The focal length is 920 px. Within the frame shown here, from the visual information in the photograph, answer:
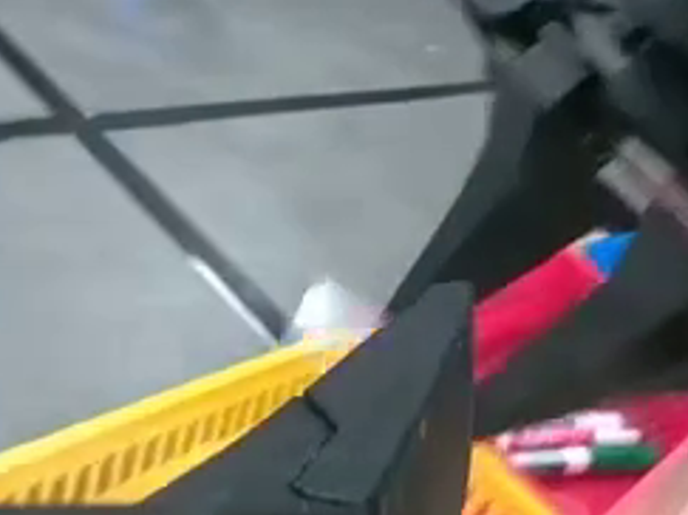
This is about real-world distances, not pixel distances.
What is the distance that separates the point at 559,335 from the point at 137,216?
70.69 inches

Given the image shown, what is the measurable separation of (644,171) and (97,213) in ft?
5.819

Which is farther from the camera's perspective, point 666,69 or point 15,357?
point 15,357

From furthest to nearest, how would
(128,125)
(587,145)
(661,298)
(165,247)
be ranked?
(128,125)
(165,247)
(587,145)
(661,298)

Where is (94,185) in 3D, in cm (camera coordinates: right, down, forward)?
(-49.7, -15.3, 198.9)

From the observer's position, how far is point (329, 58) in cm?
303.0

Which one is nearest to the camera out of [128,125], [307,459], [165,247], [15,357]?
[307,459]

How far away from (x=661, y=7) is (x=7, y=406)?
1.426 meters

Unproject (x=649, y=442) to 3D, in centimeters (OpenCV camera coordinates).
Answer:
(14.1, 8.6, 41.4)

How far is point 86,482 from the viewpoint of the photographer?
10.68 inches

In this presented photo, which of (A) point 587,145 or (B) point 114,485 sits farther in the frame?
(B) point 114,485

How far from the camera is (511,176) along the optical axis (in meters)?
0.236

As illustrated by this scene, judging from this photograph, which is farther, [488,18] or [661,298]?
[488,18]

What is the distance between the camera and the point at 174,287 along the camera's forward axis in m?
1.812

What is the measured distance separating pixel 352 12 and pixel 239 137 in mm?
1281

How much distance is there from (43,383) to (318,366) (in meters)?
1.285

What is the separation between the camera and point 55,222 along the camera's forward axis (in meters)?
1.851

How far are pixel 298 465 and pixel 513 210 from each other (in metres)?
0.184

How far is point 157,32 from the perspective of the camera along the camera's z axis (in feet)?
8.822

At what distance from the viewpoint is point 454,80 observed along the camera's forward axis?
3.298 m

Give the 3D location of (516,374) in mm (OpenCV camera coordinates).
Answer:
(41, 28, 218)

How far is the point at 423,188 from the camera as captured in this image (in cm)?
250.5

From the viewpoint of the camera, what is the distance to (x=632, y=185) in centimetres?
23.5
